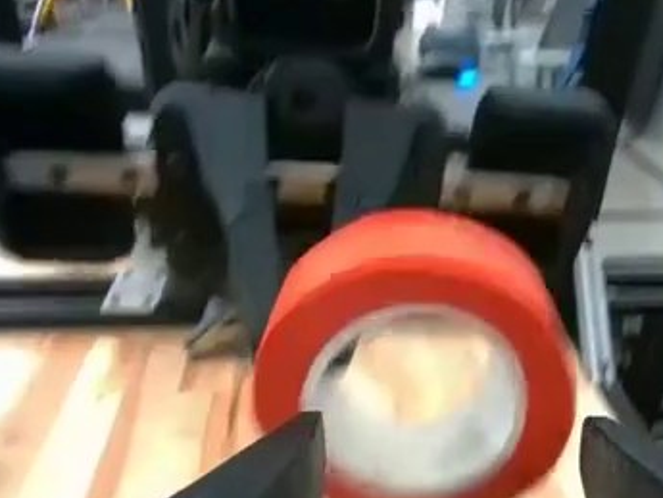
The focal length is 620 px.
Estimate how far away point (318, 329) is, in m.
0.109
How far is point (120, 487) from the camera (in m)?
0.437
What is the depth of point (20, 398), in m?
0.507
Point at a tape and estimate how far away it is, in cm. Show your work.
Position in the image: (416, 266)
Edges: (256, 365), (573, 365)
Span in the image = 573 - 256 = 317 px
Actual span: about 5.7 cm
Depth = focal length * actual span / span in the image = 620 * 5.7 / 317 = 11.1 cm
